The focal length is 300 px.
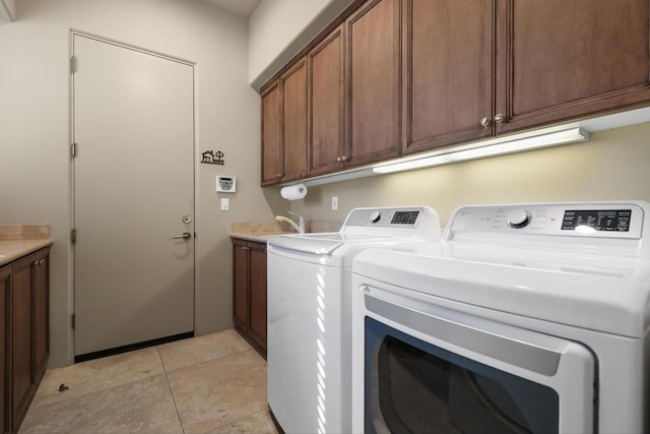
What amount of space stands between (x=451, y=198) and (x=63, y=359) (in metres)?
2.83

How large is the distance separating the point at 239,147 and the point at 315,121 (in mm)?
1055

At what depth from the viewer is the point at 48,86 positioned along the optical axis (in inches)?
81.7

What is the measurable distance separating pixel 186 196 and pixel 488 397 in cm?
259

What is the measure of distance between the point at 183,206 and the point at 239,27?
1774mm

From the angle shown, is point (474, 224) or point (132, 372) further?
point (132, 372)

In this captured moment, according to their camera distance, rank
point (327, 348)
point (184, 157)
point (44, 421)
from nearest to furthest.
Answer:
point (327, 348)
point (44, 421)
point (184, 157)

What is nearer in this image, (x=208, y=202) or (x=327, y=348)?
(x=327, y=348)

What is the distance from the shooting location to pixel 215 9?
2713mm

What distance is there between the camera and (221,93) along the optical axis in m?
2.76

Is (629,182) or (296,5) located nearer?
(629,182)

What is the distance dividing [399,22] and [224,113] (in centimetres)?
185

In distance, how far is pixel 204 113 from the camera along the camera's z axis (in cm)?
268

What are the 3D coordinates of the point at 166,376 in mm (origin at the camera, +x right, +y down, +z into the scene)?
(-1062, 1066, 1991)

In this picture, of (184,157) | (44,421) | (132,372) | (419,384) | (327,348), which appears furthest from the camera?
(184,157)

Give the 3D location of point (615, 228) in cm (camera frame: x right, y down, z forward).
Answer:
(86, 3, 88)

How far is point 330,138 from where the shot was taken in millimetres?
1969

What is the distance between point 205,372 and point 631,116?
252cm

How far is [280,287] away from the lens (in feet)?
4.50

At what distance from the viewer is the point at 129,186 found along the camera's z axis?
7.80 feet

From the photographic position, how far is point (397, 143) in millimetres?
1503

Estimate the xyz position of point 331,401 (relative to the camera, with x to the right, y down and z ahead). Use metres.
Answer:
(0.02, 0.64, 1.04)

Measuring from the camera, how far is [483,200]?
1.47 metres
